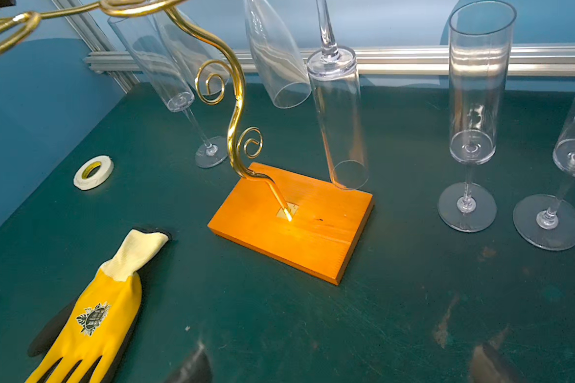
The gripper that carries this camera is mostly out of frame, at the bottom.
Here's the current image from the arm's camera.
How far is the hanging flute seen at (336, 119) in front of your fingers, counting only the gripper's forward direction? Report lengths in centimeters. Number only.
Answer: 24.3
